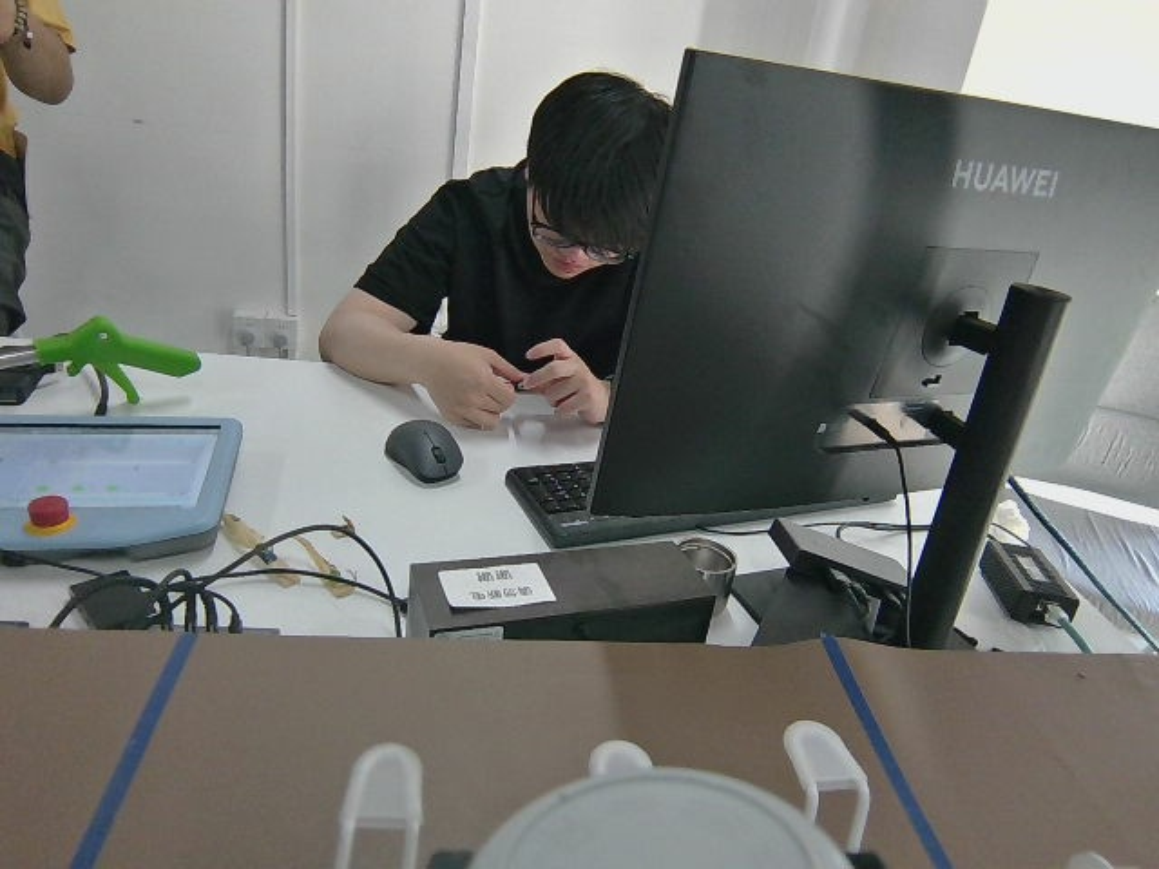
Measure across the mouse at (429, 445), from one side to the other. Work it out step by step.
Actual span ≈ 6.4 cm
Edge pixels: (409, 471), (444, 427)
Span in pixels = √((444 - 409)² + (471 - 427)²) = 56 px
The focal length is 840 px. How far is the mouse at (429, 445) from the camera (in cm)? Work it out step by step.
Distance from the camera = focal length · actual span / span in pixels = 840 · 6.4 / 56 = 96.0 cm
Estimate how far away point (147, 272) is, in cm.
222.9
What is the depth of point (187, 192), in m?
2.153
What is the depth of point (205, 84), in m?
2.053
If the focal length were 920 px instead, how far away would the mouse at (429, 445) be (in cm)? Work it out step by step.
Distance from the camera = focal length · actual span / span in pixels = 920 · 6.4 / 56 = 105.1 cm
